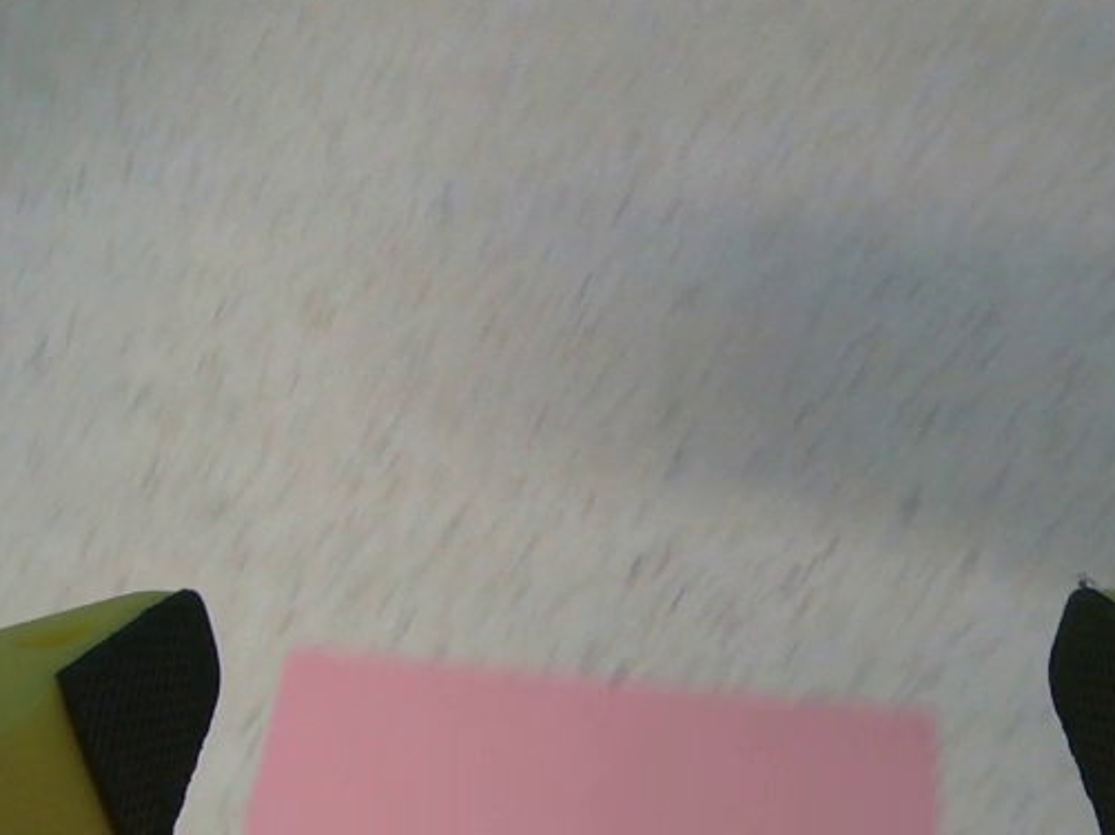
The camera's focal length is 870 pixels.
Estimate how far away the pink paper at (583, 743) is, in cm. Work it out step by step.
Actual size ≈ 19.6 cm
Edge pixels: (267, 743), (934, 743)
Size in the image = 934 − 267 = 667 px
Distance = focal length × actual size / size in the image = 870 × 19.6 / 667 = 25.6 cm
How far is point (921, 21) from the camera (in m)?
0.36
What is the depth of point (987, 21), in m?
0.35
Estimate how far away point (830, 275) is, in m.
0.31
